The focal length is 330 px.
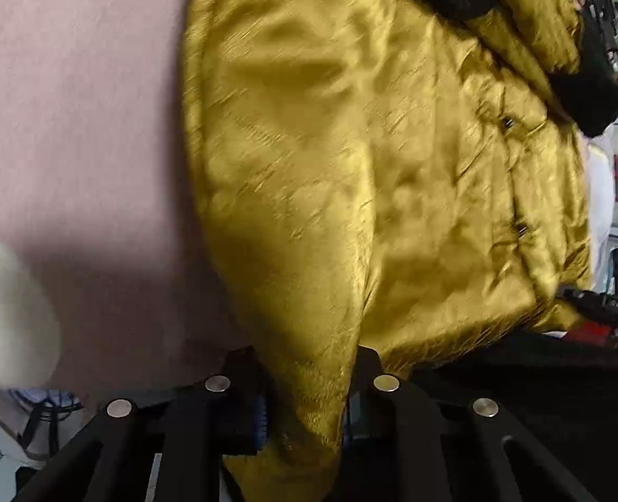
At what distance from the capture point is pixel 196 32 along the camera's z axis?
8.5cm

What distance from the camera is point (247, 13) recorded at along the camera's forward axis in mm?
86

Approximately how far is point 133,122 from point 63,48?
37mm

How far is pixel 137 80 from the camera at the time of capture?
3.16 inches

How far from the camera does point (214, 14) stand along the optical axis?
0.280 feet

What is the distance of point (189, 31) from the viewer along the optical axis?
0.278ft

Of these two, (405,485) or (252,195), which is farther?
(252,195)

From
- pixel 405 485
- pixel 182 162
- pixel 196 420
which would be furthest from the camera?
pixel 182 162

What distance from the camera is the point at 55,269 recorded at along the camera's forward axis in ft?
0.258

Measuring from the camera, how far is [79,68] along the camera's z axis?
0.223ft

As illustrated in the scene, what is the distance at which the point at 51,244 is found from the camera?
0.076 meters

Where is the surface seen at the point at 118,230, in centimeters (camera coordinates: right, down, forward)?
(-5.9, -0.6, 8.8)

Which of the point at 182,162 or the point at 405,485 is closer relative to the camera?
the point at 405,485

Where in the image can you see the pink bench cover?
(39,92)

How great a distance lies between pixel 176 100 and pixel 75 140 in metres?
0.035

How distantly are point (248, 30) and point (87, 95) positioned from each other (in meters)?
0.055

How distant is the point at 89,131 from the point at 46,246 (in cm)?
3.8

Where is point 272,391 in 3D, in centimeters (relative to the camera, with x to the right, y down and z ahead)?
(-1.1, 4.2, 9.0)
